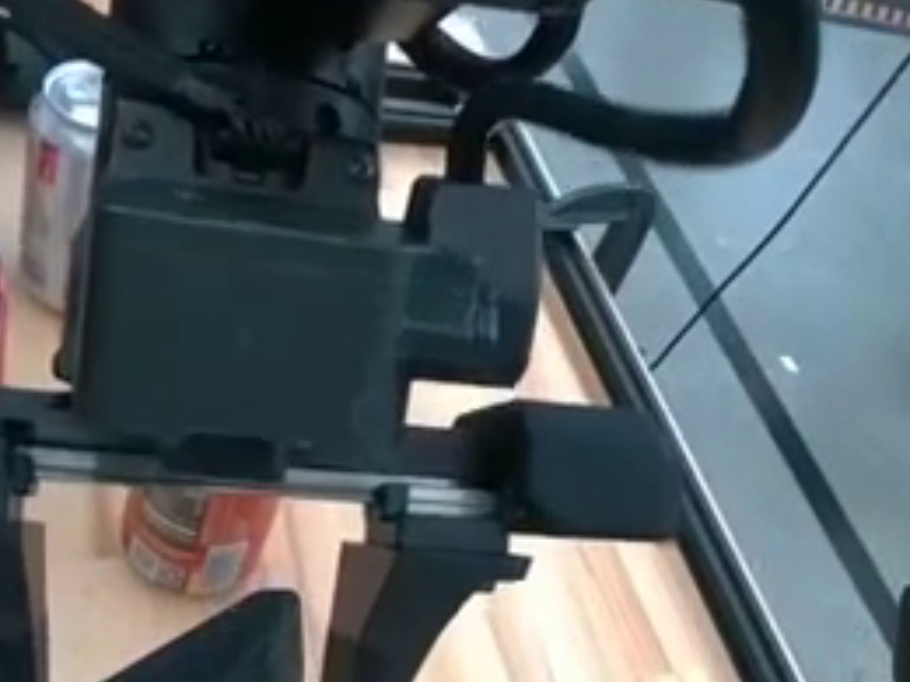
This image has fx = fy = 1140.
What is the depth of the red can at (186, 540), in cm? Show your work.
True size ~ 6.2 cm
Edges: (119, 535), (259, 547)
Apparent size = sqrt((259 - 119)**2 + (547 - 535)**2) = 141 px
Depth = focal length * true size / apparent size = 1140 * 6.2 / 141 = 50.1 cm
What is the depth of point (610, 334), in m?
0.73
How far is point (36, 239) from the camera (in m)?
0.57
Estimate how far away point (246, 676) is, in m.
0.09
